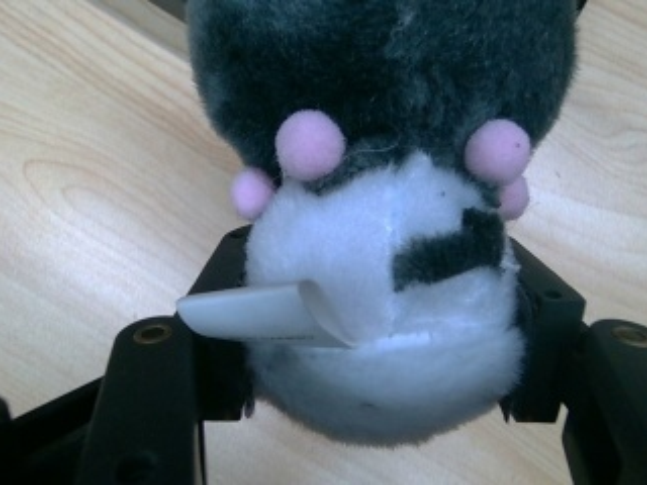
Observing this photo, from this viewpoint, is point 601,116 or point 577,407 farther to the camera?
point 601,116

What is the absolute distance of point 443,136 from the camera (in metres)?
0.060

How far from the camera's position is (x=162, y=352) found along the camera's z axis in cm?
6.8

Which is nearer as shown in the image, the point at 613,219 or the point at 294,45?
the point at 294,45

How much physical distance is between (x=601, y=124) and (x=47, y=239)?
25.6 centimetres

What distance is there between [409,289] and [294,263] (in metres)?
0.017

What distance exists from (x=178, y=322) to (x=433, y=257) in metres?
0.045

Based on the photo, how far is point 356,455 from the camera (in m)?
0.194

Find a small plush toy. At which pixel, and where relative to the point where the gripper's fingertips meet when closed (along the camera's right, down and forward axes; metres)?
(385, 100), offset (-0.002, -0.025, -0.055)

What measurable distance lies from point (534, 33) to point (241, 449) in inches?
7.55

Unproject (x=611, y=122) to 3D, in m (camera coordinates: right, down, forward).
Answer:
(0.132, -0.055, 0.198)

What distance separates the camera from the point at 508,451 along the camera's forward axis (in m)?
0.194

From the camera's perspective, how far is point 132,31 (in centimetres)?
20.0

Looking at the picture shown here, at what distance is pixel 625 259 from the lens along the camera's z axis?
197 mm

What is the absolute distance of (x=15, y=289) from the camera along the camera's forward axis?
0.196 meters

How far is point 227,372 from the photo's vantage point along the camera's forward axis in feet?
0.256

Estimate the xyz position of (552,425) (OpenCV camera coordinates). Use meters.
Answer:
(0.103, 0.082, 0.194)
